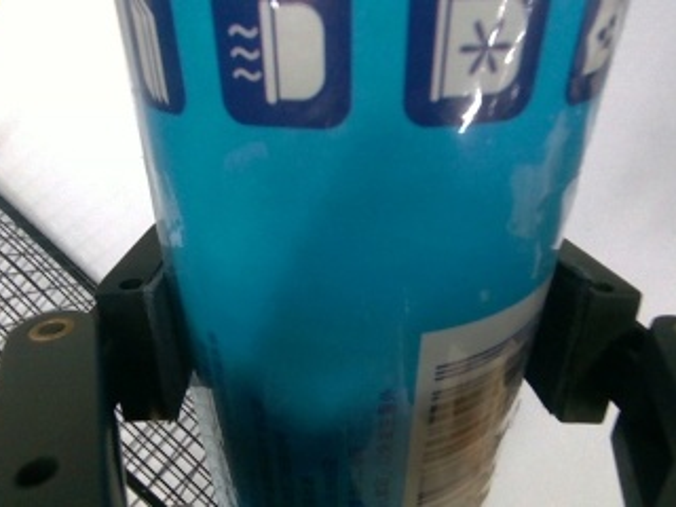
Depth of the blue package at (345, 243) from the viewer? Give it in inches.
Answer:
Roughly 2.3 inches from the viewpoint.
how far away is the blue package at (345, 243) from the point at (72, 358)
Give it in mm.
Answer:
I get 43 millimeters.
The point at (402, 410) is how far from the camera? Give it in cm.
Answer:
Around 7.0 centimeters.
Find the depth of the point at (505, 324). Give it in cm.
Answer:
Depth: 7.1 centimeters.
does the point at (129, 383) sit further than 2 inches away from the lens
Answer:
Yep
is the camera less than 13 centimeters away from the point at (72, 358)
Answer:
Yep
